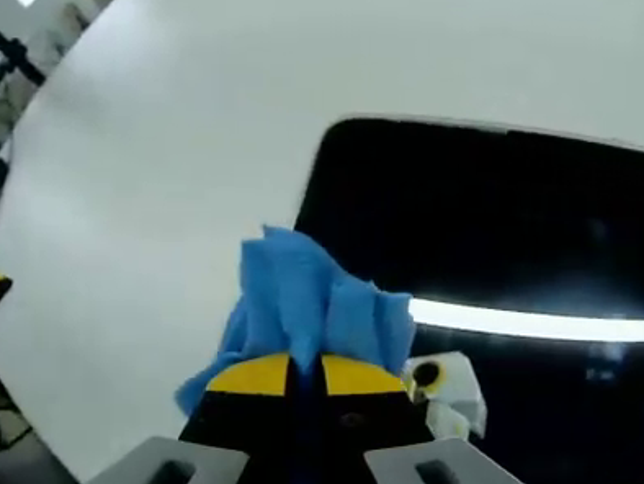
Nearer to camera: pixel (131, 250), or pixel (442, 336)? Answer in a sentence.
=> Pixel (131, 250) and pixel (442, 336) differ in depth, and the closer of them is pixel (442, 336).
What's the camera's distance to the blue cleaning cloth at (303, 303), in m? No need to be exact. Answer in a sentence.
=> The distance between the lens and the blue cleaning cloth at (303, 303) is 0.12 m.
Give an estimate of the distance between the blue cleaning cloth at (303, 303) and pixel (201, 179). Report lengths in m. No need to be exact. Answer in a sentence.
=> The estimated distance from pixel (201, 179) to the blue cleaning cloth at (303, 303) is 0.12 m.
